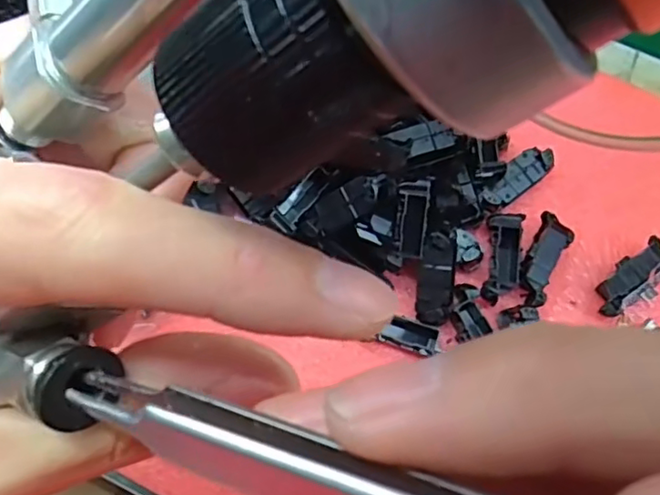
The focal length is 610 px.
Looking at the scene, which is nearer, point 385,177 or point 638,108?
point 385,177

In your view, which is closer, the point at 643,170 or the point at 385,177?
the point at 385,177

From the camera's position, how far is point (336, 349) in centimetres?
34.3

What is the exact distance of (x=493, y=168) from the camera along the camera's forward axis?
353mm

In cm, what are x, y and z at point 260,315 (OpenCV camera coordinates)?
(-0.9, 0.9, 8.0)

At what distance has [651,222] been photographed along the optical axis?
14.60 inches

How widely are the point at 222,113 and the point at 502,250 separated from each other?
0.177 metres

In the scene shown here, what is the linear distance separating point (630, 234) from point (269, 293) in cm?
34.6

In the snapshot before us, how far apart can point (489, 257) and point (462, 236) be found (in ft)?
0.078

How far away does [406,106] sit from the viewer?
1.182 ft

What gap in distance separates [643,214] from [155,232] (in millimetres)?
366

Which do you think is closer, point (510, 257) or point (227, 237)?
point (227, 237)

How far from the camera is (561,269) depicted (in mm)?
362

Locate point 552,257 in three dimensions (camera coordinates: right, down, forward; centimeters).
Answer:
(12.6, 0.5, 34.5)

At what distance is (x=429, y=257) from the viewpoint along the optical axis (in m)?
0.334

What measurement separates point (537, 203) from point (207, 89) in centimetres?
20.5

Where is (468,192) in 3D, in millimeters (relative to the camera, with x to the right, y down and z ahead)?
(80, -32, 352)

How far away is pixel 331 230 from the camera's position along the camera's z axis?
13.05 inches

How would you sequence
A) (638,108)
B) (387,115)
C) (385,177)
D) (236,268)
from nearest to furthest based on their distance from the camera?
(236,268), (385,177), (387,115), (638,108)

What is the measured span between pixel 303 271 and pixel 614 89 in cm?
38.0

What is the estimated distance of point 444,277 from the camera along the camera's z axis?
0.334 m

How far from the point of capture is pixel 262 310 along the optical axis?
80 mm

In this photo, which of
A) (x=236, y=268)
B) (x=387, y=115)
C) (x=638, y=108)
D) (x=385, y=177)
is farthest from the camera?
(x=638, y=108)
